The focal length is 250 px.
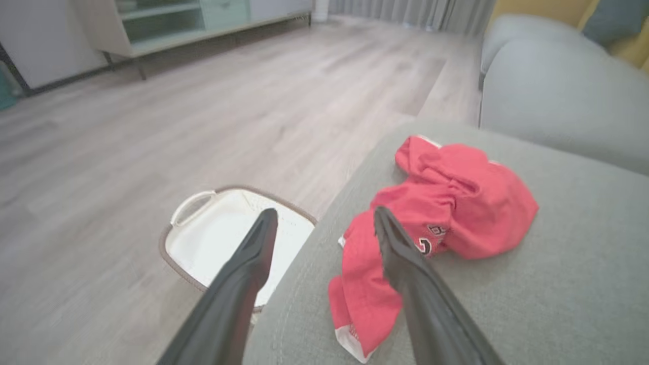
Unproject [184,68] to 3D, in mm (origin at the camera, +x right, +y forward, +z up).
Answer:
(-923, 1594, 821)

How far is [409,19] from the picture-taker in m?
3.11

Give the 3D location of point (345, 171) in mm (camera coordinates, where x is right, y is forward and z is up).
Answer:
(75, 905, 82)

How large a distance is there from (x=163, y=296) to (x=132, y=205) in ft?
1.16

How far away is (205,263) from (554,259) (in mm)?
565

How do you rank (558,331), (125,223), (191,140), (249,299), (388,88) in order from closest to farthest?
1. (249,299)
2. (558,331)
3. (125,223)
4. (191,140)
5. (388,88)

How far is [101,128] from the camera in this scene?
1.04m

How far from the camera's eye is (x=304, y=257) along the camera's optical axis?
0.26 meters

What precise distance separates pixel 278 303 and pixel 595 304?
272 mm

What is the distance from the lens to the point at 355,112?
4.121 ft

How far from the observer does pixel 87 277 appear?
0.57m

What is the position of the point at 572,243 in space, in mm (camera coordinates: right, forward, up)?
(247, 236, -50)

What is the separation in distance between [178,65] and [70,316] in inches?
65.74

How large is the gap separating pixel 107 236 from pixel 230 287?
0.82 meters

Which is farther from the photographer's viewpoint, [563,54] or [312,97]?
[312,97]

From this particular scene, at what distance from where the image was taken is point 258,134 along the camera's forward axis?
1.06m

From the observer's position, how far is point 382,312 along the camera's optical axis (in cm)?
17.9

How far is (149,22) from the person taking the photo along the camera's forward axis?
138.6cm

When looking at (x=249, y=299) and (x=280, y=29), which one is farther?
(x=280, y=29)

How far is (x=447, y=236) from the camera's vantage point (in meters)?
0.21

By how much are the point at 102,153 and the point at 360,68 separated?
1.58 meters

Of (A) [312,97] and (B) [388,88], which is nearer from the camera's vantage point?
(A) [312,97]

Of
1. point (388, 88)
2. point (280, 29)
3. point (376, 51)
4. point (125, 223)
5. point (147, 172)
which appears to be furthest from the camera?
point (280, 29)
